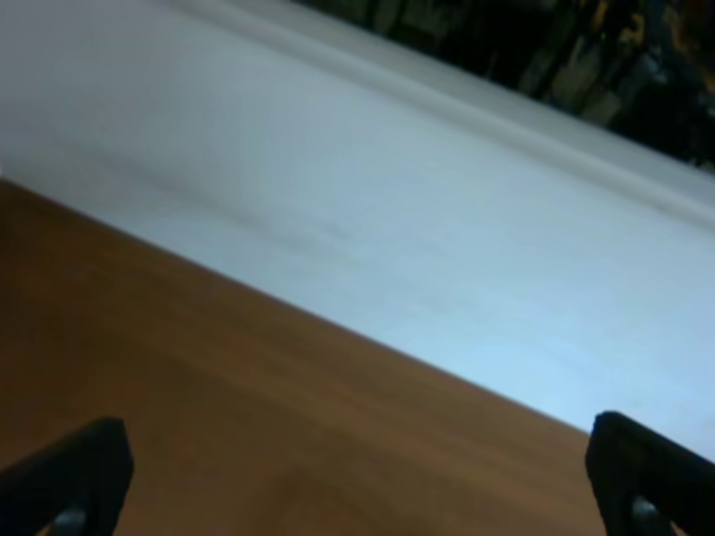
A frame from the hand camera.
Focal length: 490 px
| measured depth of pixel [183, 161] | 611 millimetres. |
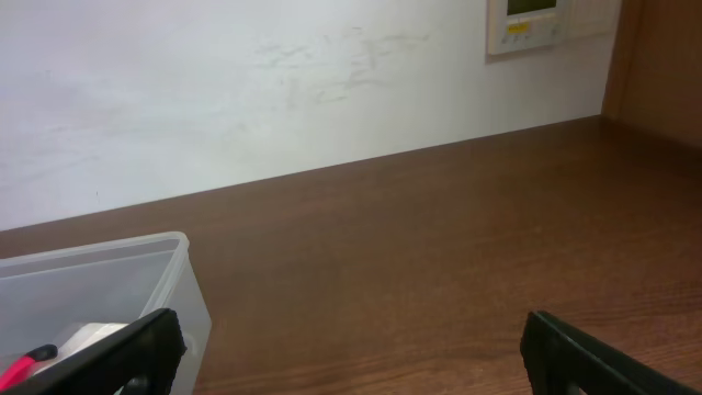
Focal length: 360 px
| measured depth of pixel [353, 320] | 319 millimetres. |
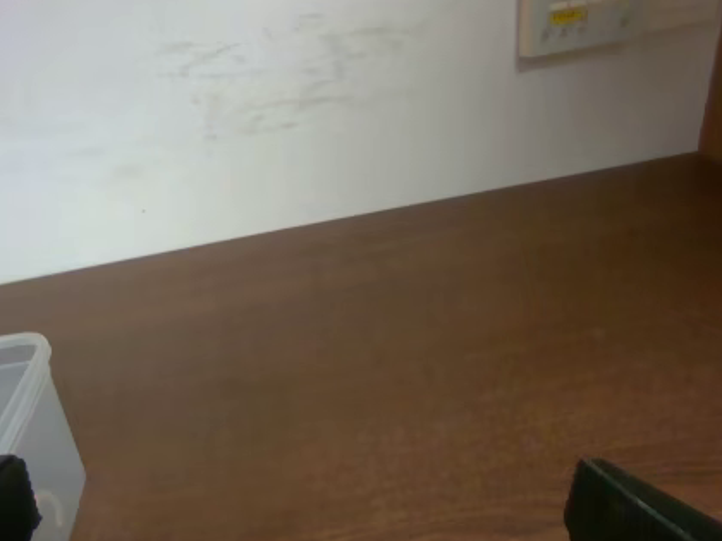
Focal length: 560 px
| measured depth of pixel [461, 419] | 346 millimetres. |
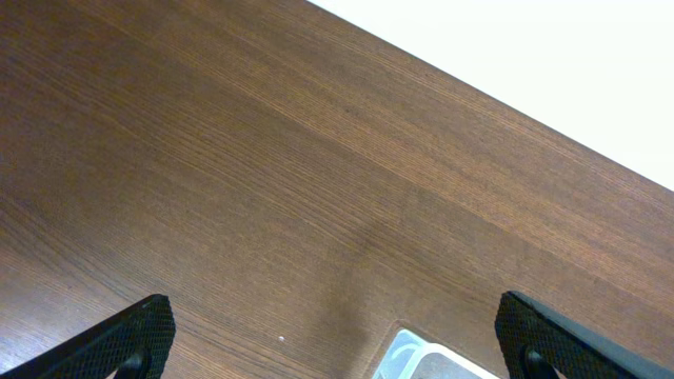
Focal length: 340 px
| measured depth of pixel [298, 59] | 429 millimetres. |
